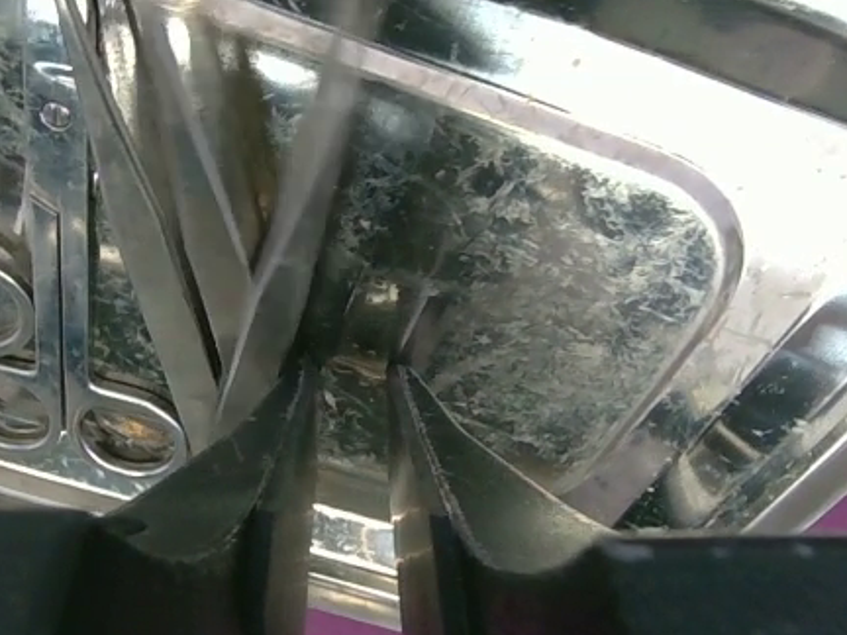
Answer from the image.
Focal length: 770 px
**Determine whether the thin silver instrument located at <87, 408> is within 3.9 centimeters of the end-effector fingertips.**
nope

